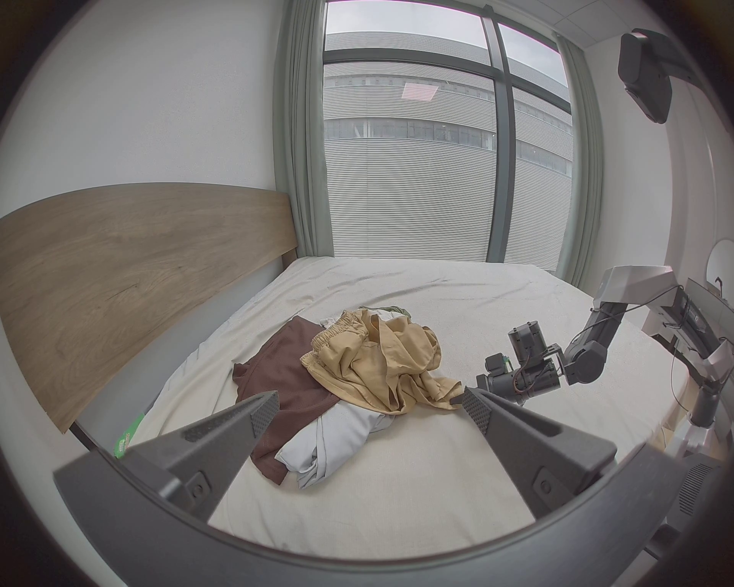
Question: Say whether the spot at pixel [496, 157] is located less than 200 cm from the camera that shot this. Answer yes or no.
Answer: yes

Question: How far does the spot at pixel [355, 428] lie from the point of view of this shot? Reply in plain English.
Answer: Around 27.8 cm.

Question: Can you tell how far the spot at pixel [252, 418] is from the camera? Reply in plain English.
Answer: 6.7 cm or so.

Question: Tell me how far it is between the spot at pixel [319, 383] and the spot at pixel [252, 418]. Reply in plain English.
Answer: Best guess: 31.7 cm.

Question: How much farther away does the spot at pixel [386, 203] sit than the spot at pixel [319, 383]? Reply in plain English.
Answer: My estimate is 104.6 cm.

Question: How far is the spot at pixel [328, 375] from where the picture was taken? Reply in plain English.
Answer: That's 35.0 cm.

